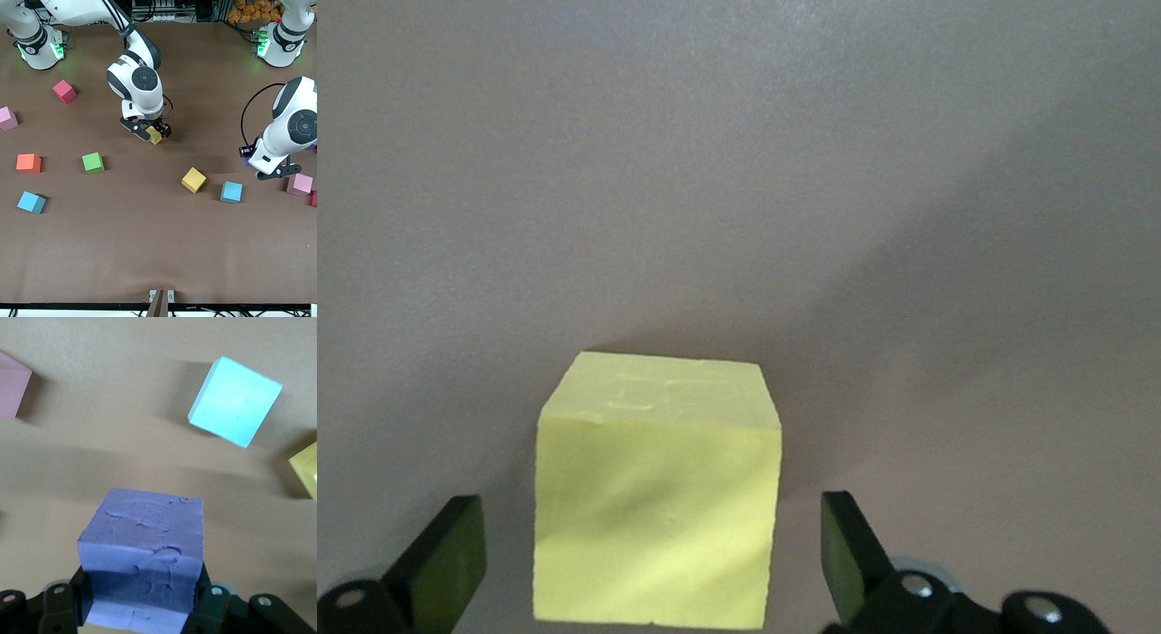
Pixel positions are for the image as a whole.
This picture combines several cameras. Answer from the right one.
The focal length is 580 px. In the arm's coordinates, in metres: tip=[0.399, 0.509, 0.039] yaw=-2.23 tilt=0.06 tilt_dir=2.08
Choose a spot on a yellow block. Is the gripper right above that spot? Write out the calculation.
Yellow block: at (656, 514)
Going straight down, the gripper lands at: (653, 500)
Error right in the picture ~ 0.002 m
Error up in the picture ~ 0.007 m (measured parallel to the ground, though from here the point appears below the landing spot)
Picture right, in the arm's axes = (cos(yaw), sin(yaw)) = (cos(-2.23), sin(-2.23)) = (-0.612, -0.790)
Picture up, in the arm's axes = (-sin(yaw), cos(yaw)) = (0.790, -0.612)
Move = error right * picture right + error up * picture up = 0.002 * (-0.612, -0.790) + 0.007 * (0.790, -0.612) = (0.004, -0.006) m
Goal = tip + move = (0.399, 0.509) + (0.004, -0.006) = (0.403, 0.503) m
Length of the move = sqrt(0.004**2 + (-0.006)**2) = 0.007 m
Lined up (within 0.02 m)? 0.007 < 0.02, so yes
